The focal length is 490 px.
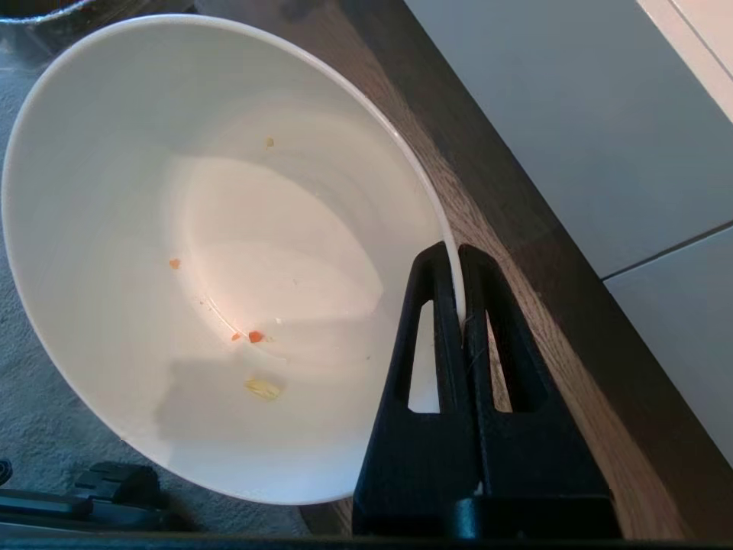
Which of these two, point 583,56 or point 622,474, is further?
point 622,474

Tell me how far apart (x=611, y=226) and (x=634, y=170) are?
9.5 cm

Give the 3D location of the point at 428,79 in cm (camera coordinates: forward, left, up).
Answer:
(77.6, -9.9, 30.9)

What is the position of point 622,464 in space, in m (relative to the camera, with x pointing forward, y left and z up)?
(0.649, -0.355, -0.264)

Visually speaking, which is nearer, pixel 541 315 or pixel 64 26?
pixel 64 26

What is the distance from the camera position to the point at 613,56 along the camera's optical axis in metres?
0.366

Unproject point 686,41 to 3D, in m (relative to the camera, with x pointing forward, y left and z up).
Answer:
(0.315, -0.218, 0.160)

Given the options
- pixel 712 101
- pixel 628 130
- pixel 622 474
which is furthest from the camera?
pixel 622 474

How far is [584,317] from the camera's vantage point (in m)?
0.688

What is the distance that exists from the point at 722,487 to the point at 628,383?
0.641ft

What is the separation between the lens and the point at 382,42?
794 millimetres

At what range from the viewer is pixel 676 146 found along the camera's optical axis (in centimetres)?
35.6

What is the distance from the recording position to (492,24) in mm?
499

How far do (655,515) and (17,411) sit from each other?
881mm

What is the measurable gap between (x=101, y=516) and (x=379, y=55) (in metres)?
0.705

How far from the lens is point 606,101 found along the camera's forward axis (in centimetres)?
40.0

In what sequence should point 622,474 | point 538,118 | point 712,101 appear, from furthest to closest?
point 622,474 → point 538,118 → point 712,101

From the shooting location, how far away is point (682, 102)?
1.084 feet

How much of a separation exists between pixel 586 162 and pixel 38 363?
2.453 ft

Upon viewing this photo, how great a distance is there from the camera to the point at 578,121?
0.451 metres

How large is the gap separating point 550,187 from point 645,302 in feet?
0.563

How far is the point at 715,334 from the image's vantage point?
1.417 ft
